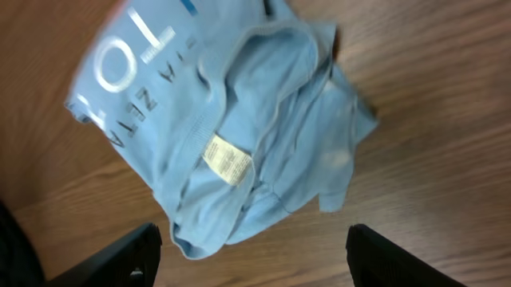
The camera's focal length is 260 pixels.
To line up sideways with the cloth seen at 236,79, should the gripper move to the left or to the right?
left

As the camera sees it, how much left or right, up or down, and forward or back does the cloth seen at 236,79 need to travel to get to the small white label seen at 227,160?
left by 0.007 m, down by 0.055 m, forward by 0.010 m

